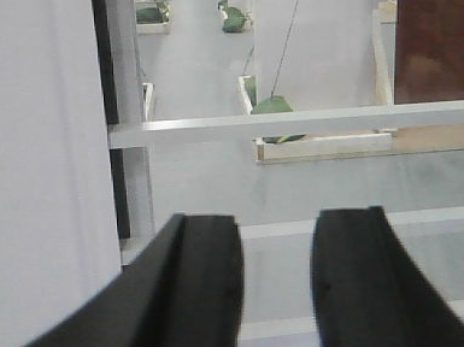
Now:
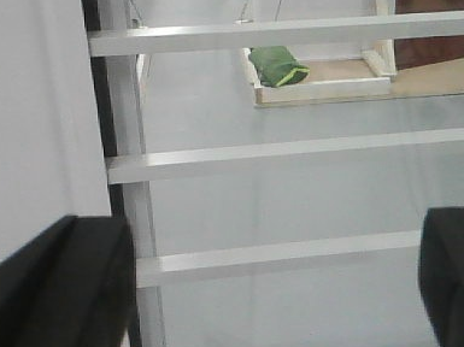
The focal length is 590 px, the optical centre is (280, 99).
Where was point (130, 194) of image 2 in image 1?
hidden
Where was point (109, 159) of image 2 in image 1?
[122, 241]
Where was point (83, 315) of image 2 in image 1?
on the gripper
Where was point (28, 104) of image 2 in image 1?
[52, 193]
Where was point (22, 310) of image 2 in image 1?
on the gripper
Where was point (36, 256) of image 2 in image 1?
on the gripper
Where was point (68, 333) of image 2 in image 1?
on the gripper
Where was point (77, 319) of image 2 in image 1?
on the gripper
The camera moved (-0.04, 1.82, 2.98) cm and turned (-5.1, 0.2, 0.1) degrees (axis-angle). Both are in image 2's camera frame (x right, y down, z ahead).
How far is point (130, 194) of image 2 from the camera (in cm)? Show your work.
In image 1: hidden, so can't triangulate
Depth: about 33.1 cm
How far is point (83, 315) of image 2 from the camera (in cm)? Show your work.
In image 1: it moves with the camera, so can't triangulate
Depth: about 8.7 cm
